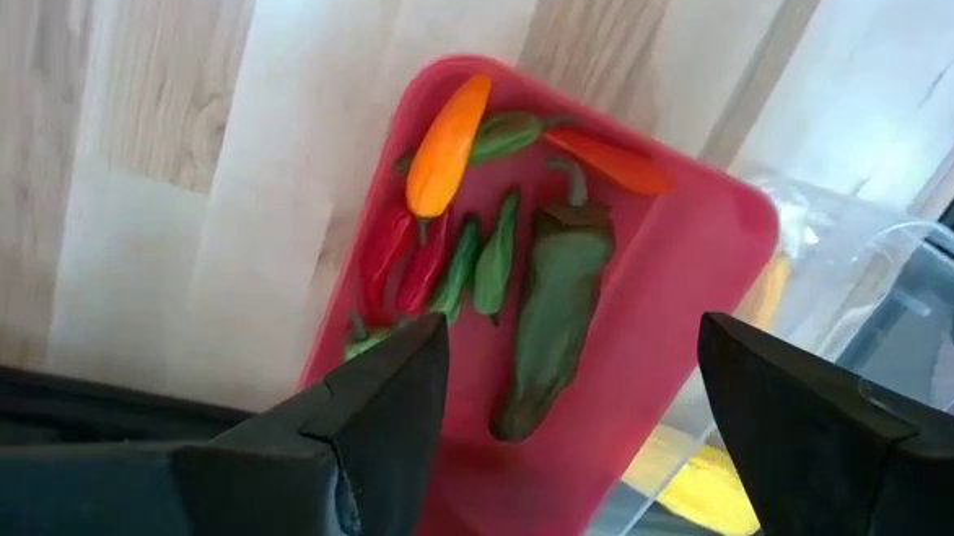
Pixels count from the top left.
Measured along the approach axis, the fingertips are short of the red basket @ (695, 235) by 0.10 m.
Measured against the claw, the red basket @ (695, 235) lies right.
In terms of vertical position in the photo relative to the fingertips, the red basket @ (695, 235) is further up.
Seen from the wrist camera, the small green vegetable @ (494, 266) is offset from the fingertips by 0.02 m to the left.
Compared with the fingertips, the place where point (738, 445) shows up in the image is lower.
